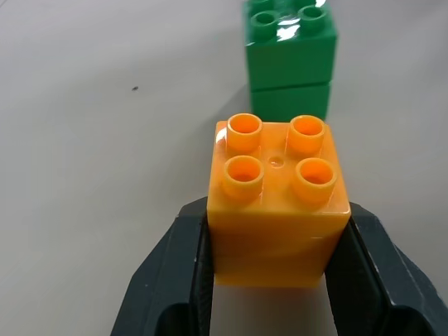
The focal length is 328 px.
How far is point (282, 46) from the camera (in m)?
0.11
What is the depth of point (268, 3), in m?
0.12
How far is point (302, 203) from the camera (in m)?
0.07
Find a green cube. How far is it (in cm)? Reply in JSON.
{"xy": [291, 50], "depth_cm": 11.5}
